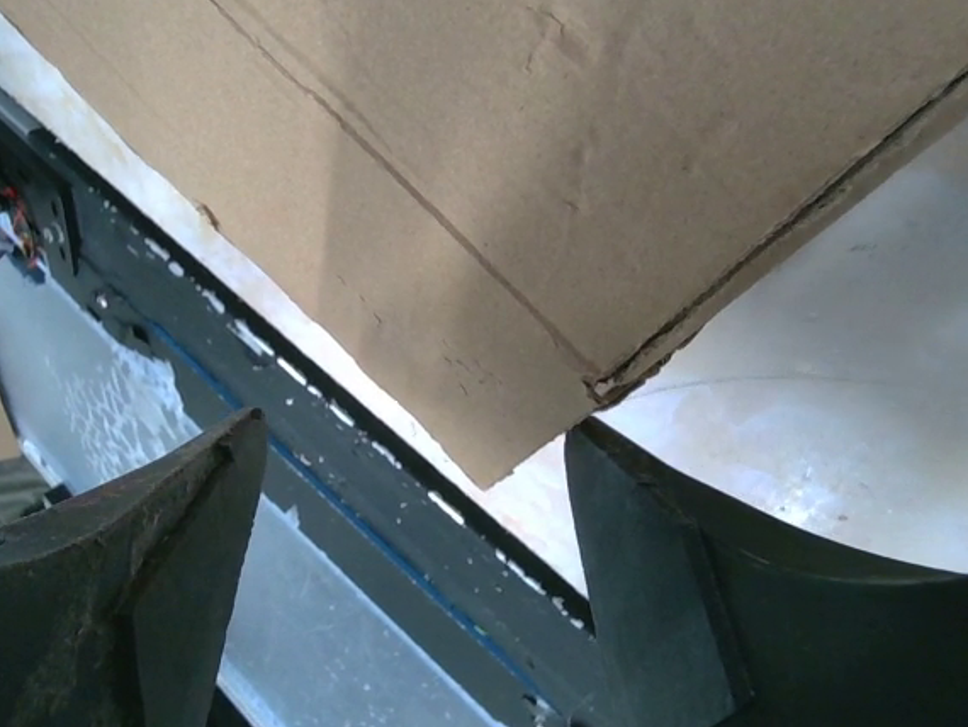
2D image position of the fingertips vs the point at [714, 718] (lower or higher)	higher
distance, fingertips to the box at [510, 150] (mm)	67
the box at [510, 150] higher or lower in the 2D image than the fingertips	higher
